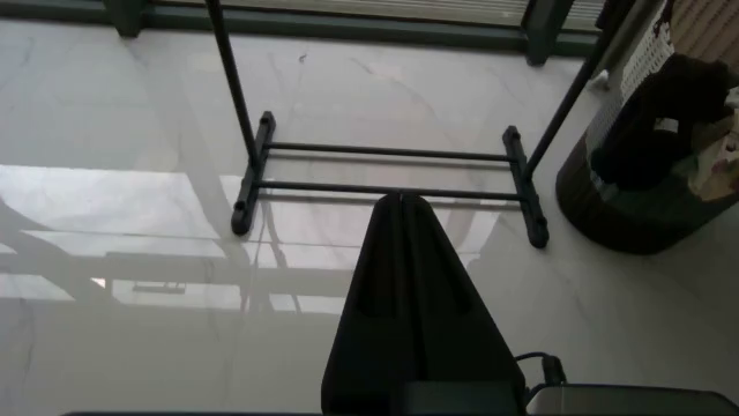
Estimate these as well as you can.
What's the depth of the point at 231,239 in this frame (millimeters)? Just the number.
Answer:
863
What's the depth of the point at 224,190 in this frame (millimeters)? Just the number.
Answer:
948
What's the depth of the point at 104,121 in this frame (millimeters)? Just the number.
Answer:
1068
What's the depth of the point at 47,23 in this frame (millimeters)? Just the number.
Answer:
1360
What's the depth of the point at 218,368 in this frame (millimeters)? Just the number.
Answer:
696
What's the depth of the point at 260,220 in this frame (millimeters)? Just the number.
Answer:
902
